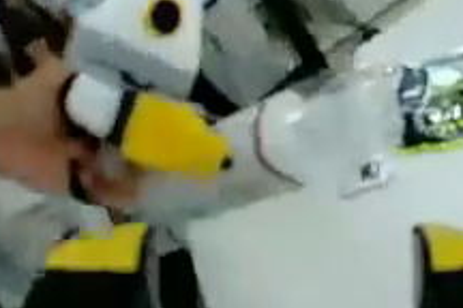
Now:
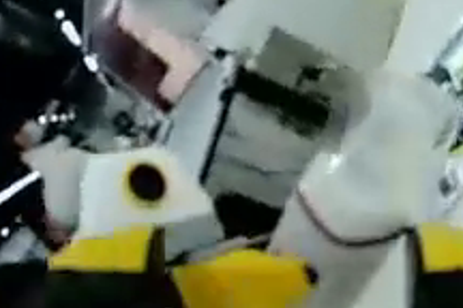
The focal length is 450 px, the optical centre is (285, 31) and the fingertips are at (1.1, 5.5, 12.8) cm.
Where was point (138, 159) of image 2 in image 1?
out of view
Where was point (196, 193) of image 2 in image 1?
[195, 51]
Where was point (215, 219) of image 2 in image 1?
[191, 80]
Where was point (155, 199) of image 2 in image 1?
[164, 33]
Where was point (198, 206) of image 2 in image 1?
[190, 63]
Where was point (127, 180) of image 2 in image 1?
[149, 10]
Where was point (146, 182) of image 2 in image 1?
[164, 14]
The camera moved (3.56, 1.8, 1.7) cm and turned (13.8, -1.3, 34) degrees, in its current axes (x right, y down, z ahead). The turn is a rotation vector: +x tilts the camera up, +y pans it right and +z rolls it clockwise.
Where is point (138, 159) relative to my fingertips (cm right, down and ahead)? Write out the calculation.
Same point in image 1: out of view, so can't triangulate
Estimated depth ≈ 22.5 cm
Right of the camera ≈ -7.9 cm
Down from the camera ≈ 6.9 cm
Offset = (right, down, depth) - fingertips = (-7.9, 6.9, 22.5) - (1.1, 5.5, 12.8) = (-9.0, 1.4, 9.7) cm
Between the fingers? no
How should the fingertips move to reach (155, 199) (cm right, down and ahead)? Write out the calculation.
Same point in image 1: (164, 33)
Lens distortion: too large to triangulate
Estimated depth ≈ 21.4 cm
Right of the camera ≈ -6.7 cm
Down from the camera ≈ 8.8 cm
Offset = (right, down, depth) - fingertips = (-6.7, 8.8, 21.4) - (1.1, 5.5, 12.8) = (-7.8, 3.3, 8.6) cm
Between the fingers? no
